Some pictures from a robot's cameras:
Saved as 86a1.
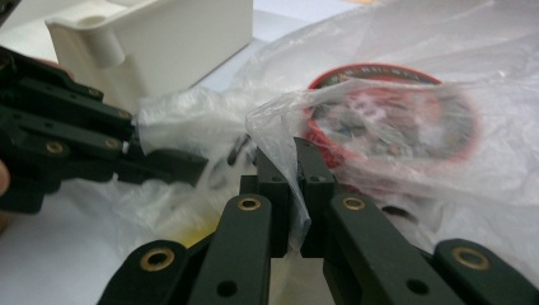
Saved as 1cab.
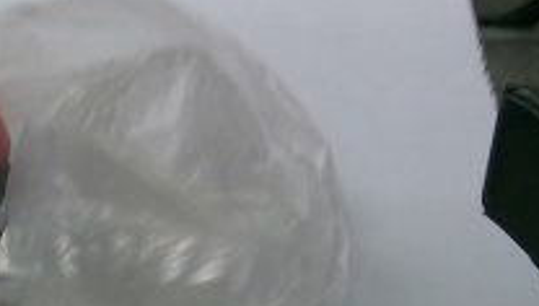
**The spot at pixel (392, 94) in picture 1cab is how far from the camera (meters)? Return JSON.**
{"value_m": 0.288}

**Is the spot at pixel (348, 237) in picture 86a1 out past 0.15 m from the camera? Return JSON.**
{"value": false}

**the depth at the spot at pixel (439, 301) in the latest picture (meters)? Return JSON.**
{"value_m": 0.213}

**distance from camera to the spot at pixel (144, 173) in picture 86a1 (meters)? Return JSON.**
{"value_m": 0.139}

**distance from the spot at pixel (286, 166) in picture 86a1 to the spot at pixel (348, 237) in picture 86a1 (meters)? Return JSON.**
{"value_m": 0.038}

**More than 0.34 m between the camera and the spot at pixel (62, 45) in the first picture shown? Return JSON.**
{"value": false}

